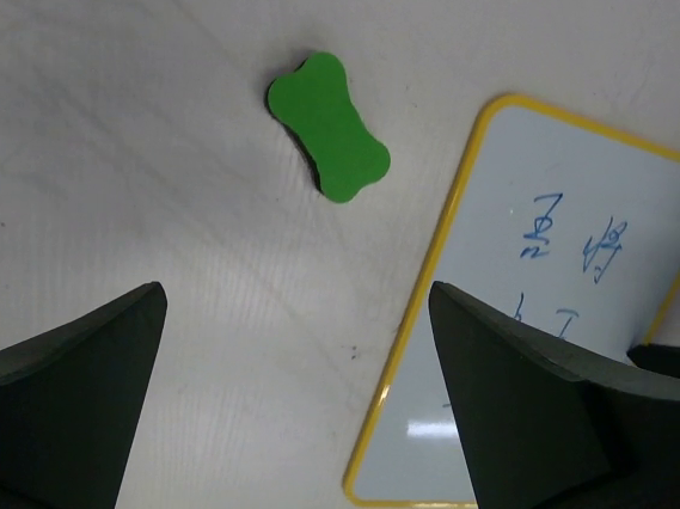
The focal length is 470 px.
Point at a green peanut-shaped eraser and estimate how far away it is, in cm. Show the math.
Location: (310, 99)
Edge pixels: (295, 71), (367, 184)
Apparent size = √((367 − 295)² + (184 − 71)²) = 134 px
Actual size ≈ 6.9 cm
Distance from the camera = focal length × actual size ÷ apparent size = 470 × 6.9 ÷ 134 = 24.2 cm
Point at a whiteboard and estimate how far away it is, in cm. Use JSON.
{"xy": [558, 231], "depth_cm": 31.0}
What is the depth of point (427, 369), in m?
0.32
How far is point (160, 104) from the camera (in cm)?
23.1
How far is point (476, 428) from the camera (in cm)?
11.0
